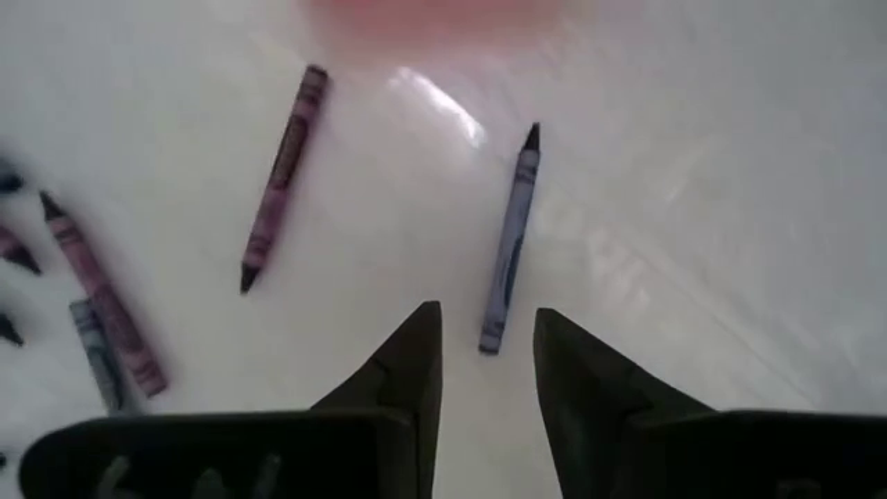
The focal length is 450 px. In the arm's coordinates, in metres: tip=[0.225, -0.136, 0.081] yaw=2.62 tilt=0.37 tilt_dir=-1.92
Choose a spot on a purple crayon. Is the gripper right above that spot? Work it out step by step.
Purple crayon: at (283, 173)
Where the gripper would land: (485, 300)
Offset right in the picture ≈ -0.077 m
Offset up in the picture ≈ 0.048 m
Picture right, in the arm's axes = (cos(yaw), sin(yaw)) = (cos(2.62), sin(2.62)) = (-0.867, 0.498)
Picture up, in the arm's axes = (-sin(yaw), cos(yaw)) = (-0.498, -0.867)
Move = offset right × picture right + offset up × picture up = -0.077 × (-0.867, 0.498) + 0.048 × (-0.498, -0.867) = (0.043, -0.080) m
Goal = tip + move = (0.225, -0.136) + (0.043, -0.080) = (0.268, -0.216) m
Length of the move = √(0.043² + (-0.080)²) = 0.091 m
Lined up (within 0.02 m)? 0.091 ≥ 0.02, so no
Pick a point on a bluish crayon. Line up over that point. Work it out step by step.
Bluish crayon: at (509, 237)
Where the gripper would land: (485, 300)
Offset right in the picture ≈ 0.009 m
Offset up in the picture ≈ 0.024 m
Picture right, in the arm's axes = (cos(yaw), sin(yaw)) = (cos(2.62), sin(2.62)) = (-0.867, 0.498)
Picture up, in the arm's axes = (-sin(yaw), cos(yaw)) = (-0.498, -0.867)
Move = offset right × picture right + offset up × picture up = 0.009 × (-0.867, 0.498) + 0.024 × (-0.498, -0.867) = (-0.020, -0.016) m
Goal = tip + move = (0.225, -0.136) + (-0.020, -0.016) = (0.205, -0.152) m
Length of the move = √((-0.020)² + (-0.016)²) = 0.026 m
Lined up before the move (within 0.02 m)? 0.026 ≥ 0.02, so no
